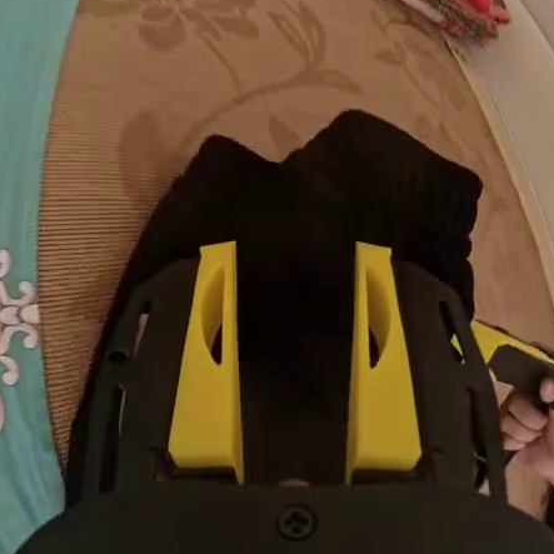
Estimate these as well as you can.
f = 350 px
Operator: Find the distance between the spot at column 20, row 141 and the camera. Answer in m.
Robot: 0.208m
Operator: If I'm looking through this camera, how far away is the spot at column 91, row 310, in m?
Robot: 0.224m
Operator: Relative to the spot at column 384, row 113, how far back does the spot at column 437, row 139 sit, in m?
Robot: 0.081m
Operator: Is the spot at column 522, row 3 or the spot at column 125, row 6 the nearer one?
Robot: The spot at column 125, row 6
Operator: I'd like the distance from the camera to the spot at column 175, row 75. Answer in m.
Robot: 0.305m
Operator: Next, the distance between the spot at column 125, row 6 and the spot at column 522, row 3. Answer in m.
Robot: 1.247m
